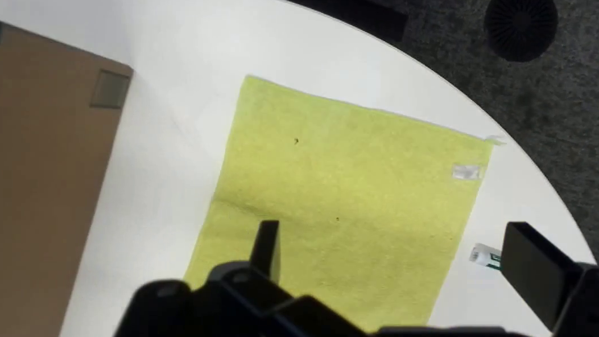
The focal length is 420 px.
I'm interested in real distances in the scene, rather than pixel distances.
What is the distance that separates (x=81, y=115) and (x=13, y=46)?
11.8 centimetres

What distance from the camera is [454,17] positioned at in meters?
1.227

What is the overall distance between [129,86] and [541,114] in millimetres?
1236

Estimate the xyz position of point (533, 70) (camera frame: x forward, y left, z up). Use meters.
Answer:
(1.252, -0.711, 0.299)

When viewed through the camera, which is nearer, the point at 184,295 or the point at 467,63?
the point at 184,295

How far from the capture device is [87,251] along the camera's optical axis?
1.666ft

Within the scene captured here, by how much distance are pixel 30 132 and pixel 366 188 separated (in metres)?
0.347

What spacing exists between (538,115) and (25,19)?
1.316 m

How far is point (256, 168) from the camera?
0.504 m

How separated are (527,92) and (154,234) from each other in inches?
47.08

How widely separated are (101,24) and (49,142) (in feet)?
0.570

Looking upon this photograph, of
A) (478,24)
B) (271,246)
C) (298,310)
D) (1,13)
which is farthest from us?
(478,24)

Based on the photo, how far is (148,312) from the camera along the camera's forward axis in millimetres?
99

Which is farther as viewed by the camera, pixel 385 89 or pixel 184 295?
pixel 385 89

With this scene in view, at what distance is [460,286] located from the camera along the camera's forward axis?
538mm

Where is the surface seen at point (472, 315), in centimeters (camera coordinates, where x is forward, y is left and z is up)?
(54.4, -23.1, -19.5)

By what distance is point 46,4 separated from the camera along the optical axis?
0.464 metres

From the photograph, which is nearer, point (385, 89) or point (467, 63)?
point (385, 89)

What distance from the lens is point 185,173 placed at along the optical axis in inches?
19.70

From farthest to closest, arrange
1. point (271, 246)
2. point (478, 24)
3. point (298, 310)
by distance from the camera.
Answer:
point (478, 24) → point (271, 246) → point (298, 310)

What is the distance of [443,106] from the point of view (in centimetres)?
49.7

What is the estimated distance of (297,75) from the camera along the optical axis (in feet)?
1.602

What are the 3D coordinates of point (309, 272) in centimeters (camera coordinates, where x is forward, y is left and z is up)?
(52.7, -1.3, -13.3)
